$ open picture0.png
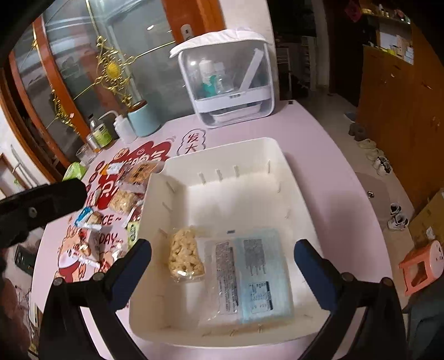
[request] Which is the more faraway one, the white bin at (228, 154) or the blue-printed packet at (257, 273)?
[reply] The white bin lies farther out.
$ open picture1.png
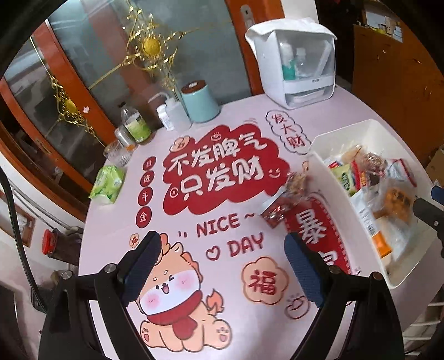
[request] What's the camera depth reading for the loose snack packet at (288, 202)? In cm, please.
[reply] 31.4cm from the camera.
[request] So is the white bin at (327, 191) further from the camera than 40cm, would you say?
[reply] No.
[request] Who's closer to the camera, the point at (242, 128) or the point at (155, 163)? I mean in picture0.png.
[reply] The point at (155, 163) is nearer the lens.
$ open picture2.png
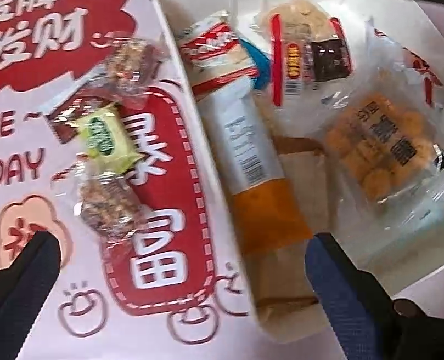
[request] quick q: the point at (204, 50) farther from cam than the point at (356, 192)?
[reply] Yes.
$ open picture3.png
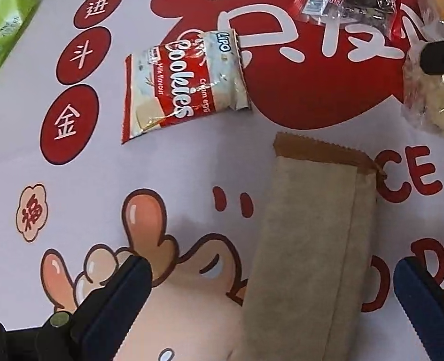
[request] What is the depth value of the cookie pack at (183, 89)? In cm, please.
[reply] About 16.4cm from the camera.
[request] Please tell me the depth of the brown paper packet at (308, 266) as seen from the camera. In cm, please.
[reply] About 12.6cm.
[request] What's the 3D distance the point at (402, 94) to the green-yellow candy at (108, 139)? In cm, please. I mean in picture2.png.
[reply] Looks like 24.8cm.
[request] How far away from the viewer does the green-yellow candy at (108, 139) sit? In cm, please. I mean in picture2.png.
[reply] Depth: 28.0cm.
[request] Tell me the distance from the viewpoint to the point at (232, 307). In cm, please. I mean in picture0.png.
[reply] I'd estimate 18.3cm.
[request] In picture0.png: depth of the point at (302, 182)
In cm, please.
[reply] Somewhere near 32.7cm.
